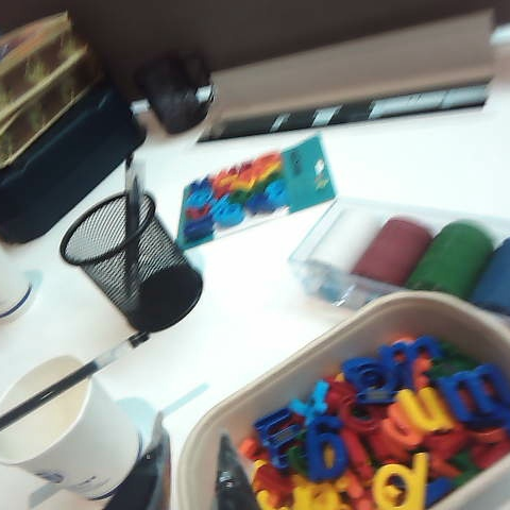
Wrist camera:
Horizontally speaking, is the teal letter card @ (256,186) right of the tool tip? yes
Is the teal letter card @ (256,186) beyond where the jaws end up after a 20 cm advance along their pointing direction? yes
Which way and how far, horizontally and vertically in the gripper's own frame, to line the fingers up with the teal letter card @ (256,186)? 2.3 cm to the right; 12.6 cm down
